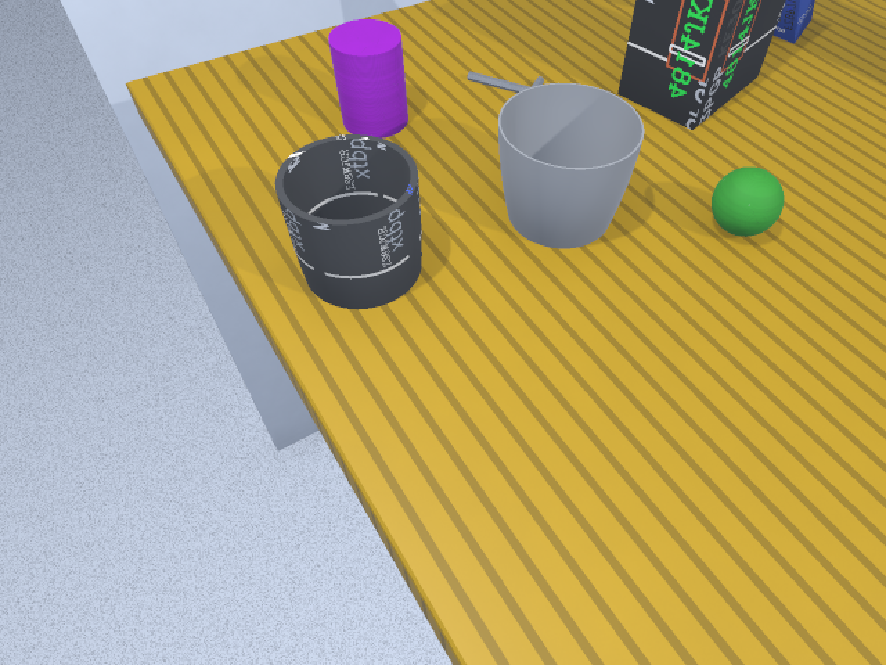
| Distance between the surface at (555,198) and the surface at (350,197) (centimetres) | 11.5 |
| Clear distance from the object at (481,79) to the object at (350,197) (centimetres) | 16.3 |
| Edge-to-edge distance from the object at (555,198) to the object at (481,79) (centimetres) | 8.9 |
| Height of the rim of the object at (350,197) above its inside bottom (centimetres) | 5.4 |
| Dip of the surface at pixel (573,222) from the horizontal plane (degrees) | 81 |
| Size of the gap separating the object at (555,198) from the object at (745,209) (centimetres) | 5.2 |
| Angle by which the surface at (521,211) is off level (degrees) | 81 |
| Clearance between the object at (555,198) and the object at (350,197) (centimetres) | 4.9 |
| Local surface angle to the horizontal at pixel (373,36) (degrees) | 0 |
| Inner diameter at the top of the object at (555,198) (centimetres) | 7.6 |
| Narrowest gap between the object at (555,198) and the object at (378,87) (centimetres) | 9.0 |
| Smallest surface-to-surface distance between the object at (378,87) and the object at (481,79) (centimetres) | 5.8 |
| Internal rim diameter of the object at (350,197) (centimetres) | 6.1 |
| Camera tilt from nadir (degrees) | 38 |
